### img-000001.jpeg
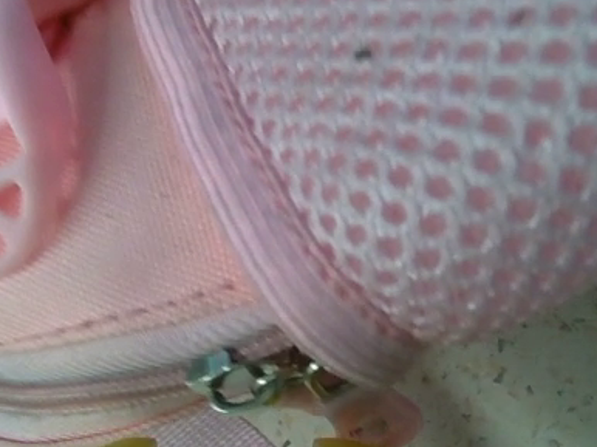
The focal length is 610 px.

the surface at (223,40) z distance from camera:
8 centimetres
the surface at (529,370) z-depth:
17 centimetres
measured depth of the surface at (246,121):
8 centimetres
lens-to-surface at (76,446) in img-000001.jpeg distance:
11 centimetres
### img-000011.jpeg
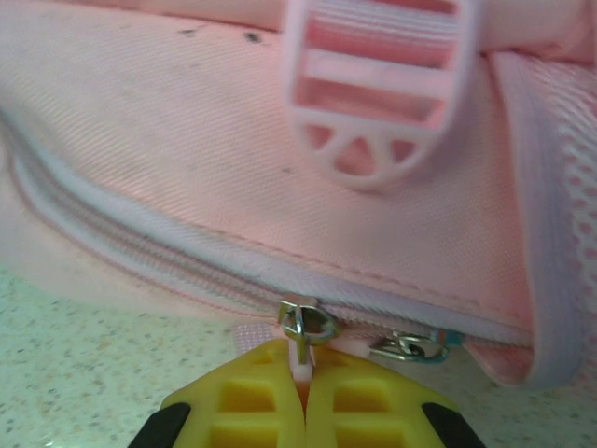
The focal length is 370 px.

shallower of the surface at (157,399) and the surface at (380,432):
The surface at (380,432)
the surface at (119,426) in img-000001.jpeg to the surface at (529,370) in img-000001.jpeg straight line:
11 centimetres
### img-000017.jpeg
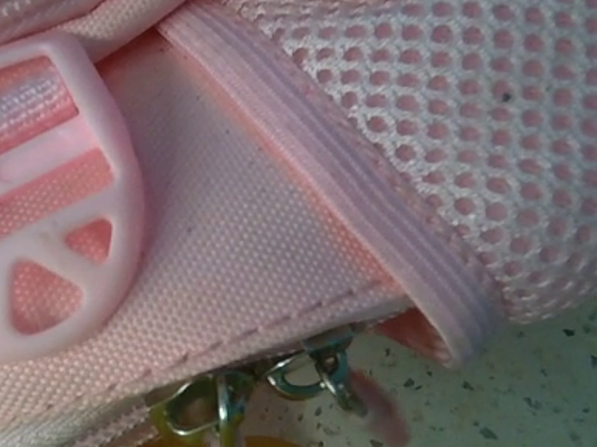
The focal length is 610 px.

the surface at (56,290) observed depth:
6 centimetres
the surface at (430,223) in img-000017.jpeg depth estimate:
7 centimetres
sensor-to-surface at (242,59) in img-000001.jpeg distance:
8 centimetres
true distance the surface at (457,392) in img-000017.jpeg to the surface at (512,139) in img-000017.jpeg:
10 centimetres
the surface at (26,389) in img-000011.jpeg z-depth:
18 centimetres
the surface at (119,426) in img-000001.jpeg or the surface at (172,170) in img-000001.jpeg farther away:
The surface at (119,426) in img-000001.jpeg
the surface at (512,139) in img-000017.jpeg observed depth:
7 centimetres
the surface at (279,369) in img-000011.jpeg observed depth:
8 centimetres
